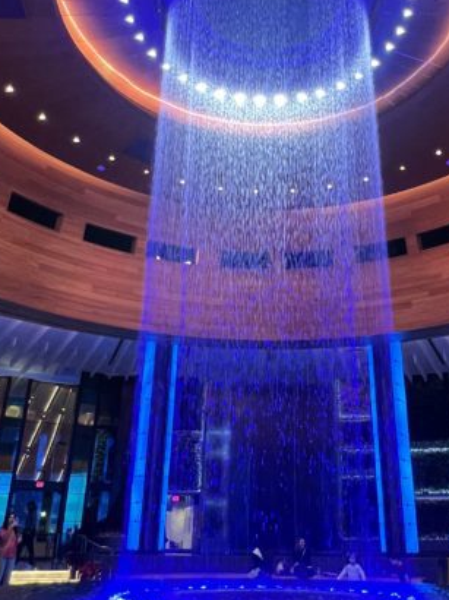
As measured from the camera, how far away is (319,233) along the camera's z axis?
1684 centimetres

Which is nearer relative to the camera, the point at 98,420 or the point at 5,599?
the point at 5,599

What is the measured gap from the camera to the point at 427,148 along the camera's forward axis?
14794 millimetres

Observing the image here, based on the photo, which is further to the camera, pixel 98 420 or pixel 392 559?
pixel 98 420

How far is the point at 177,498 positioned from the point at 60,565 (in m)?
4.14

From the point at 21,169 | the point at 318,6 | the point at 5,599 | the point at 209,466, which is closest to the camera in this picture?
the point at 5,599

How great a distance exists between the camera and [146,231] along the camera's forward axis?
56.1ft

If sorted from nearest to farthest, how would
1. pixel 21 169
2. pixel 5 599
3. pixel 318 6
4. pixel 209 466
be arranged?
pixel 5 599, pixel 318 6, pixel 21 169, pixel 209 466

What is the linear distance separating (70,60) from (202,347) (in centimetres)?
847

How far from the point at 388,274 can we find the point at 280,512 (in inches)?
340

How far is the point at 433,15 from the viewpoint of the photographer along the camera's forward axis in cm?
1155

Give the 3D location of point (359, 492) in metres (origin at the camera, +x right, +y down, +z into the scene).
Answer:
(4.02, 5.61, 18.45)

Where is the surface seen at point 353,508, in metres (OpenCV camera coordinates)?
(3.87, 6.12, 18.58)

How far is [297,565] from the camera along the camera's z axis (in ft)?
51.6

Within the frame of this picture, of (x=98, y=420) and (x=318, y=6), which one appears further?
(x=98, y=420)

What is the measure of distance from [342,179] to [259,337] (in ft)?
15.5

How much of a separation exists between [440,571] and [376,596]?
891cm

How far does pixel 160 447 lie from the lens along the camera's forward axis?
1936 cm

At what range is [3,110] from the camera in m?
13.9

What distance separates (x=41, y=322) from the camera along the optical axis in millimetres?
16007

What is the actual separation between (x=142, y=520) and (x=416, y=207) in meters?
11.6

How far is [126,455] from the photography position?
2201 centimetres

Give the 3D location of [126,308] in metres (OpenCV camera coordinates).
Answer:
(-2.48, 0.15, 16.16)
